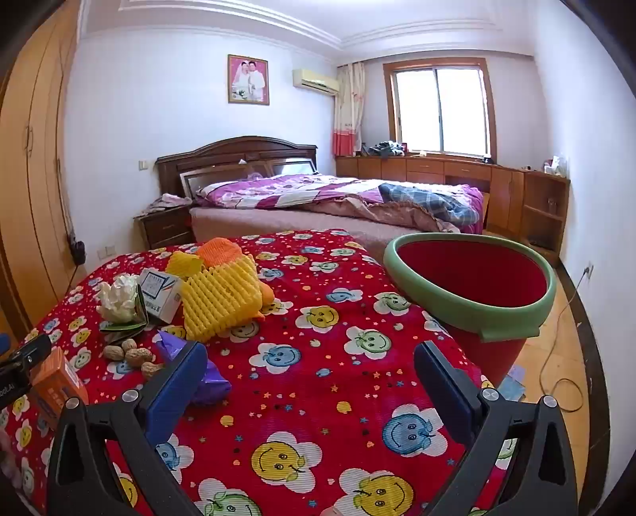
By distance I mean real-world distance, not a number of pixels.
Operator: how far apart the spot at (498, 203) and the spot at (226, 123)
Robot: roughly 314.1 centimetres
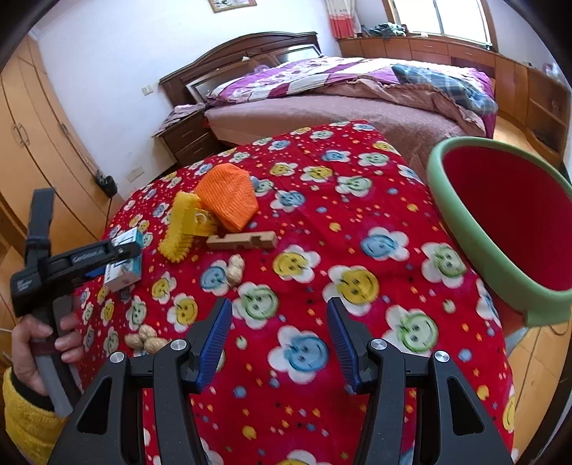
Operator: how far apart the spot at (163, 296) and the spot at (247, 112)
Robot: roughly 127.2 centimetres
